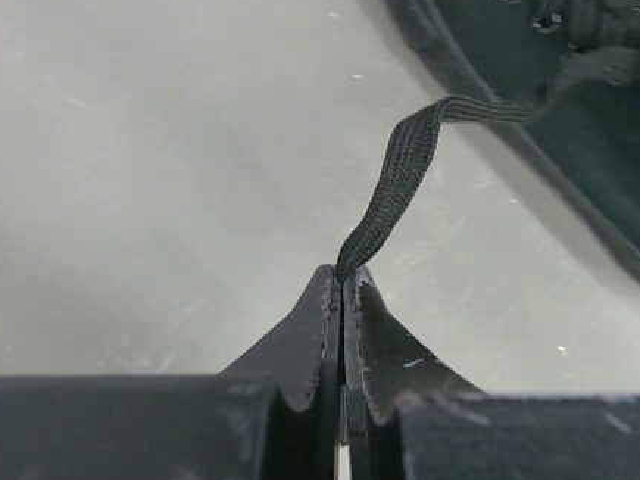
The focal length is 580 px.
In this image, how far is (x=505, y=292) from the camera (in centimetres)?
25.6

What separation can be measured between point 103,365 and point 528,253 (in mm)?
190

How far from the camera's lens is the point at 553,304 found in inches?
10.19

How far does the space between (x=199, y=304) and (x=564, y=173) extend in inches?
6.27

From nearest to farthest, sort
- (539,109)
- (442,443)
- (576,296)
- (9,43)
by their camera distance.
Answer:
(442,443) < (539,109) < (9,43) < (576,296)

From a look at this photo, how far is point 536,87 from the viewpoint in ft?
0.69

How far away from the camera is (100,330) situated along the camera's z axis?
0.804 feet

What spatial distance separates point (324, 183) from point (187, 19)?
8.8 cm

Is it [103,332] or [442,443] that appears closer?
[442,443]

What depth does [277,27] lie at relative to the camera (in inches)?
9.34

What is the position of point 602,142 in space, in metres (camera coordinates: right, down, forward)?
(0.105, -0.036, 0.207)

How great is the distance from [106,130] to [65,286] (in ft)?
0.22

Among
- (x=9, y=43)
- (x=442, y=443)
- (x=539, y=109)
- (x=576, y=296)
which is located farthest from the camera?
(x=576, y=296)

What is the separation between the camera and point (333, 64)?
0.24 m

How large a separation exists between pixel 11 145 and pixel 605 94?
0.757 feet

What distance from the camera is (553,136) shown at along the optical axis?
21.7cm

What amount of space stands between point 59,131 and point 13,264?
0.189 feet

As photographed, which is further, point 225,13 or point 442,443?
point 225,13

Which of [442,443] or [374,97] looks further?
[374,97]

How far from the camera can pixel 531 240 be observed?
25.5 centimetres

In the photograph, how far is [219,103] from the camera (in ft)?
0.78

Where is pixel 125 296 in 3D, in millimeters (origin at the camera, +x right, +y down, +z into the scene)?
(-81, 23, 244)

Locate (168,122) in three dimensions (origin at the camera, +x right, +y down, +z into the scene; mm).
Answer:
(-63, -49, 238)
